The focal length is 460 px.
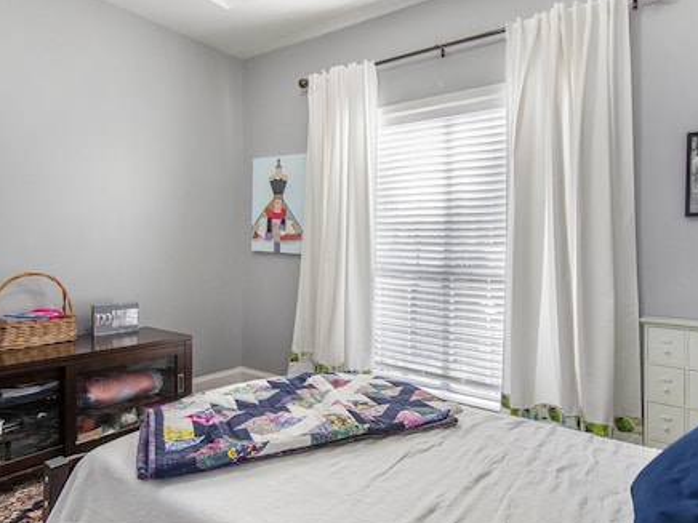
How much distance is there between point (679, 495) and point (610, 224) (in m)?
1.58

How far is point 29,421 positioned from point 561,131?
9.98ft

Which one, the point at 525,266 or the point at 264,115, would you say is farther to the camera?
the point at 264,115

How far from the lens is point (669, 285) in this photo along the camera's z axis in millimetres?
2033

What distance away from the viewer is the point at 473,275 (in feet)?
8.89

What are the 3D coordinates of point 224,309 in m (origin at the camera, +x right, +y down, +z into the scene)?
(-1.01, 0.40, 3.86)

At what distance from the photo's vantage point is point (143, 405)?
9.34ft

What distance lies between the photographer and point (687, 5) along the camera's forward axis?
1982 mm

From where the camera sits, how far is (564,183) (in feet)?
7.33

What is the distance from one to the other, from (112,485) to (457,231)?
2124mm

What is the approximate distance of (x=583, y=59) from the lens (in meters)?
2.15

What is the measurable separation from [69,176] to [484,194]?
2.55 meters

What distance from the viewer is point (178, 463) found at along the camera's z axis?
129 centimetres

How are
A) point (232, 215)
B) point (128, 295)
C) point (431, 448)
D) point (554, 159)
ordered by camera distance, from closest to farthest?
1. point (431, 448)
2. point (554, 159)
3. point (128, 295)
4. point (232, 215)

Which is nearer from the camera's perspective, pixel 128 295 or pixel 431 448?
pixel 431 448

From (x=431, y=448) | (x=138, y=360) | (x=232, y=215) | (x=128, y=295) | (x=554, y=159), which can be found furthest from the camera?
(x=232, y=215)

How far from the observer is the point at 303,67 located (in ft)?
11.5

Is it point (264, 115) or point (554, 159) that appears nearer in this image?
point (554, 159)

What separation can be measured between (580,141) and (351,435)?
1.75 m

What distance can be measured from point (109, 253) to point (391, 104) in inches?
83.4

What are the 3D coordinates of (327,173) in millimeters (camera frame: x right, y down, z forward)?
(-141, -620, 3233)

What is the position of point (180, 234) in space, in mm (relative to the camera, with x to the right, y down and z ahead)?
(-1259, -206, 3551)

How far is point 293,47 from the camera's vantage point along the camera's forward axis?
3.58 m
